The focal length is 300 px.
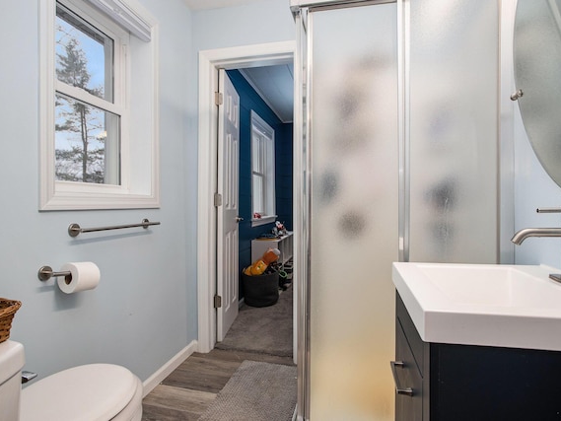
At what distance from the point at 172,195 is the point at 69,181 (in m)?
0.64

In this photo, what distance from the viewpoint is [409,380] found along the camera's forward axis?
79 cm

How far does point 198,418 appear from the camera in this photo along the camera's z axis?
5.12 feet

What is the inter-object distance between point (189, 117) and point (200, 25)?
70 centimetres

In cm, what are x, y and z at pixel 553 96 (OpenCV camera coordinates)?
(85, -35, 94)

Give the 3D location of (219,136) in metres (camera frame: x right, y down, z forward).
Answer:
(-0.48, -0.58, 2.37)

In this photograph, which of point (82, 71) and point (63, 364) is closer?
point (63, 364)

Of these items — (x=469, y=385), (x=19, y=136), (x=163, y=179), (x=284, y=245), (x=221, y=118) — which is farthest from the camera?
(x=284, y=245)

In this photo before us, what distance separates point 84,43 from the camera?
1.61 m

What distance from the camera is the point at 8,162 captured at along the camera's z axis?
3.52ft

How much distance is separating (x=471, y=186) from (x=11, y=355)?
1540mm

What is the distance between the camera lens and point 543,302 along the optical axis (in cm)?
80

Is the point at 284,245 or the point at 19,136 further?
the point at 284,245

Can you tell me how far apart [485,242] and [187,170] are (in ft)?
6.09

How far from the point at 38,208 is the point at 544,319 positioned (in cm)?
155

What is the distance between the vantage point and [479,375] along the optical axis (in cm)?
55

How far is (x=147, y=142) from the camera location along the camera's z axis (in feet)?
6.02

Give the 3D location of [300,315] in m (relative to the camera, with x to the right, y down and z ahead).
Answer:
(0.09, 0.48, 1.37)

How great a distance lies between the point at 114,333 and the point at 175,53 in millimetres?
1790

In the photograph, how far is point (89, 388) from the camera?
987 mm

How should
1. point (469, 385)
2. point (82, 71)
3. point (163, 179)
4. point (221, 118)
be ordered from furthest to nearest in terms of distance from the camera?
1. point (221, 118)
2. point (163, 179)
3. point (82, 71)
4. point (469, 385)

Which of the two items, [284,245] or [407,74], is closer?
[407,74]

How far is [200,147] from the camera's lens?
226cm
